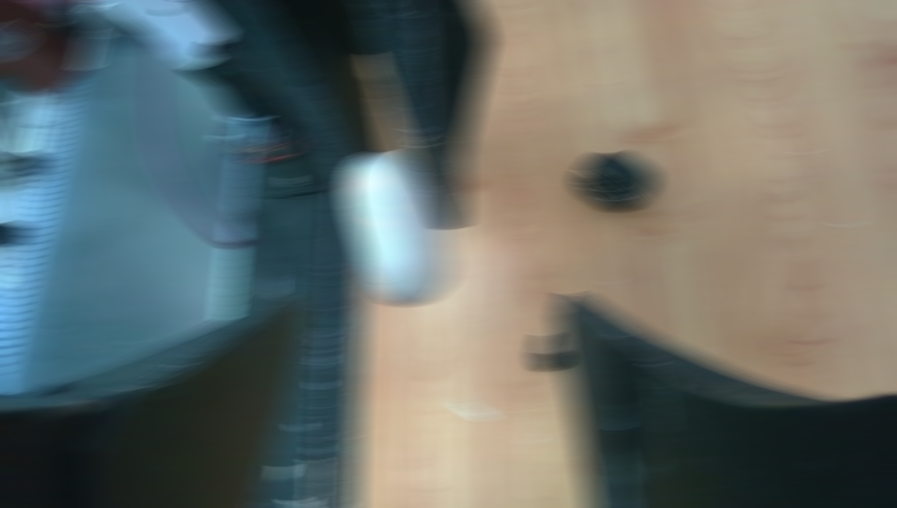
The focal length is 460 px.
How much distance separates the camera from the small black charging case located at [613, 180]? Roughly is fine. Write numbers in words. Thirty-eight centimetres
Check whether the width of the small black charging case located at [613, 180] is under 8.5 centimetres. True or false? True
